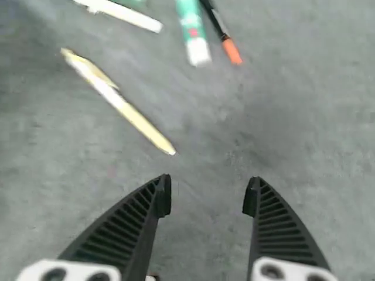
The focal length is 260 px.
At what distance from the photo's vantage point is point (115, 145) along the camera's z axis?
0.26 meters

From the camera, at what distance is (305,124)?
295 millimetres

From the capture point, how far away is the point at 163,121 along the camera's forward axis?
26.7cm

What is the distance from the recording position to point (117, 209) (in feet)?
0.33

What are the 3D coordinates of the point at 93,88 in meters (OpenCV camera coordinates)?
(-0.098, -0.051, 0.259)

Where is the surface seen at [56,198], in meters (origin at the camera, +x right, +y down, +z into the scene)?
(-0.124, 0.052, 0.240)

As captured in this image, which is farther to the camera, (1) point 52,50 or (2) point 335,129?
(2) point 335,129

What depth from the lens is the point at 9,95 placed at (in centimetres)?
24.5

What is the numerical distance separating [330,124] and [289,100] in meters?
0.06

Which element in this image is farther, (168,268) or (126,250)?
(168,268)

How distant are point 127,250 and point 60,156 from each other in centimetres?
19.1

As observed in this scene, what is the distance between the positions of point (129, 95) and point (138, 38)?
0.06 meters

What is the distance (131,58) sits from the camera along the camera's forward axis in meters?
0.27

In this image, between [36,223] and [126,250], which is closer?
[126,250]

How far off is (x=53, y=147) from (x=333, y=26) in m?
0.34

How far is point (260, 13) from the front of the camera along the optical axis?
30.4 cm

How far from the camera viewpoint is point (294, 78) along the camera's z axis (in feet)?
0.98
